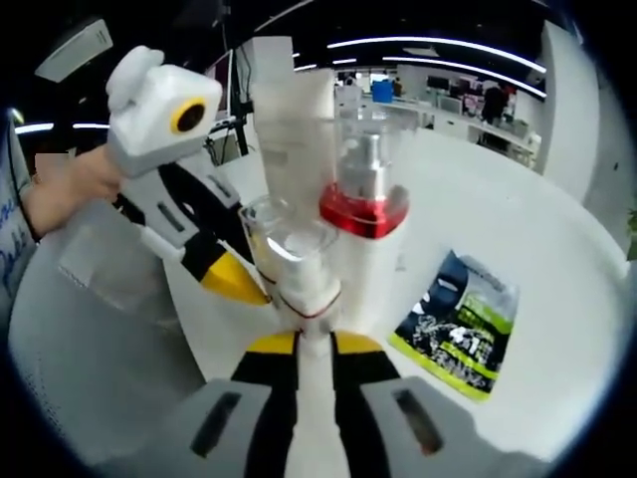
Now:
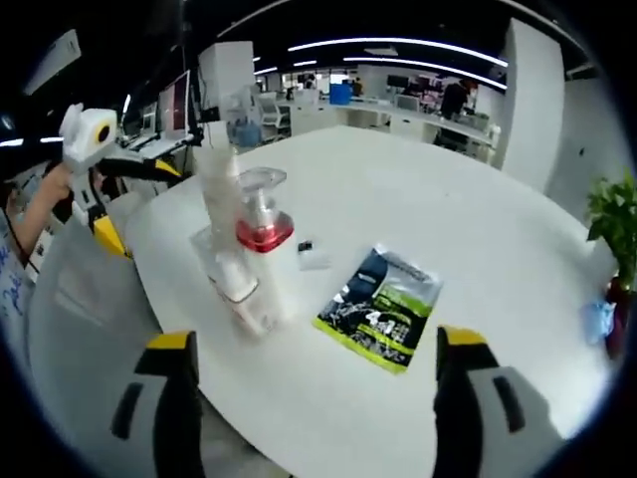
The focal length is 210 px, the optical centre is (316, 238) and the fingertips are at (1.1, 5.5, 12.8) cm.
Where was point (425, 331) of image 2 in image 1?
[508, 351]
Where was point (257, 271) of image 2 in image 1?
[343, 269]
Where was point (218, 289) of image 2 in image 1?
[276, 294]
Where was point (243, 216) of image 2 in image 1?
[337, 179]
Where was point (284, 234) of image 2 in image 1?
[398, 214]
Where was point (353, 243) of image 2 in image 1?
[428, 243]
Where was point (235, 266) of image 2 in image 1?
[316, 260]
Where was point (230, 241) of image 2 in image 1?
[305, 220]
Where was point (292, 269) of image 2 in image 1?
[389, 267]
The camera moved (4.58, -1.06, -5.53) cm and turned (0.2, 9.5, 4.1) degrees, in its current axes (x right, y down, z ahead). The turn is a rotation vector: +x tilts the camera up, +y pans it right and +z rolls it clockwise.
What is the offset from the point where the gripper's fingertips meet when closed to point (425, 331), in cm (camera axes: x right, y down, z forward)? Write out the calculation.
In image 1: (508, 351)
Lens distortion: too large to triangulate
Depth by eye ≈ 20.2 cm
Right of the camera ≈ 12.7 cm
Down from the camera ≈ 10.9 cm
Offset = (right, down, depth) - fingertips = (12.7, 10.9, 20.2) - (1.1, 5.5, 12.8) = (11.6, 5.4, 7.4) cm
If I closed now, would that point be between the fingertips? no
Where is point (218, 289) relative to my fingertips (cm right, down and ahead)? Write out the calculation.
In image 1: (276, 294)
Lens distortion: too large to triangulate
Depth by eye ≈ 17.7 cm
Right of the camera ≈ -9.2 cm
Down from the camera ≈ 4.8 cm
Offset = (right, down, depth) - fingertips = (-9.2, 4.8, 17.7) - (1.1, 5.5, 12.8) = (-10.3, -0.7, 4.9) cm
If I closed now, would that point be between the fingertips? no
